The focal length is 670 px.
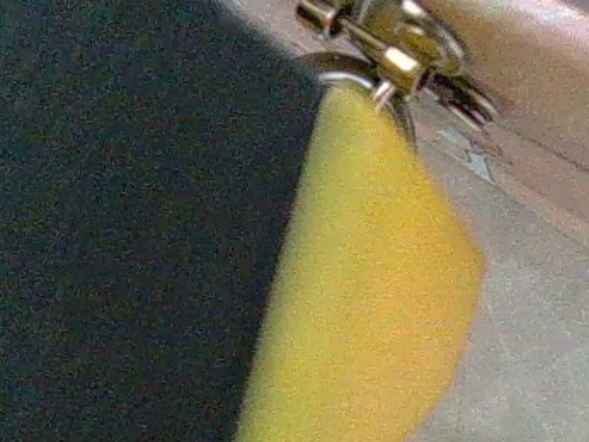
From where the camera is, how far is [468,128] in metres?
0.10

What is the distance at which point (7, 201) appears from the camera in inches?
1.56

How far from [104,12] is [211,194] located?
0.044ft

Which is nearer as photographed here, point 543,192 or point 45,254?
point 45,254

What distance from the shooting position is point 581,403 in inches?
4.54

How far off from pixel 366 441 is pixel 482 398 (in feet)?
0.22

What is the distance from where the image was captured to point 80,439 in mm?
44

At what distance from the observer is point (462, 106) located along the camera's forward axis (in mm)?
92

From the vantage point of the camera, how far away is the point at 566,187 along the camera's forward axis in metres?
0.10

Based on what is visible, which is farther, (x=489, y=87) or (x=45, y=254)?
(x=489, y=87)

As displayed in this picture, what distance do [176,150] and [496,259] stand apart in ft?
0.30

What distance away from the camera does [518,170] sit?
0.344 ft

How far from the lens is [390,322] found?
6.0cm

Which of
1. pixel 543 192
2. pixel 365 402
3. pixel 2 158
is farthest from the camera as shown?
pixel 543 192

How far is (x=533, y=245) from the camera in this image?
12.3 centimetres

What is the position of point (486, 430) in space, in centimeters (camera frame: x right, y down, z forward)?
(3.4, 3.8, 12.0)

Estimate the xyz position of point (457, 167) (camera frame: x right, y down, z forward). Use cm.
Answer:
(3.0, -1.0, 12.9)

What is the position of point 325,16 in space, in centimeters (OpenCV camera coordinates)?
(0.3, -2.3, 7.7)

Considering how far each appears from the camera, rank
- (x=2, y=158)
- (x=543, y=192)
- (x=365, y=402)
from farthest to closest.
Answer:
(x=543, y=192)
(x=365, y=402)
(x=2, y=158)

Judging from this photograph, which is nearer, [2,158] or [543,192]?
[2,158]

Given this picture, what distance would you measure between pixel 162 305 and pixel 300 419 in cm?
1.6

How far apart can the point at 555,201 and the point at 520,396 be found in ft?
0.12

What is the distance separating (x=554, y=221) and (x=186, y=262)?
3.53 inches
